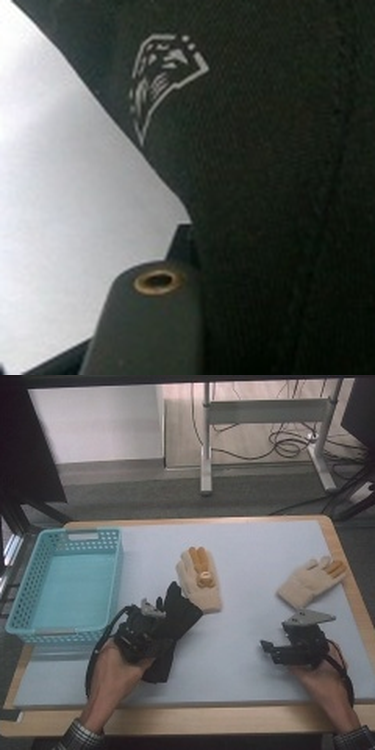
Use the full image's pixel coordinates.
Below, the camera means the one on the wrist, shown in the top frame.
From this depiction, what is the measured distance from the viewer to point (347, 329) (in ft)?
0.222

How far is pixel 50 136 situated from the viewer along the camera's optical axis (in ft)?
0.567

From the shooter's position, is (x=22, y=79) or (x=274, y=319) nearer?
(x=274, y=319)

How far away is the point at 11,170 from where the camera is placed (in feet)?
0.561

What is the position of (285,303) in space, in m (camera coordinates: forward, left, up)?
(0.070, -0.012, -0.015)

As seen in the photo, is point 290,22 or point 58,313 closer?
point 290,22

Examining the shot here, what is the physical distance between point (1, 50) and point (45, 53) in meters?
0.013

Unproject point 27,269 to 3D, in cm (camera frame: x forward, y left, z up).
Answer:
(16.1, 4.2, -2.2)

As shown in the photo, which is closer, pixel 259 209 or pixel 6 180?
pixel 259 209

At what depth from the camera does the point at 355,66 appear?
7.2 centimetres

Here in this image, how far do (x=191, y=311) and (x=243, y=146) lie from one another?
0.023 metres

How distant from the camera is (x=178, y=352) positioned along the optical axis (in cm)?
6.6

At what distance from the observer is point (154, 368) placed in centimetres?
6.3

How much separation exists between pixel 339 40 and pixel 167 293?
41 millimetres

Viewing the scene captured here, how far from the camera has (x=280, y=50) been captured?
7.6cm

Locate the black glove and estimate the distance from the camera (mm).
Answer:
(347,133), 71 mm

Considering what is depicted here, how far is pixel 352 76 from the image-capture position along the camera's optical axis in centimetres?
7.2
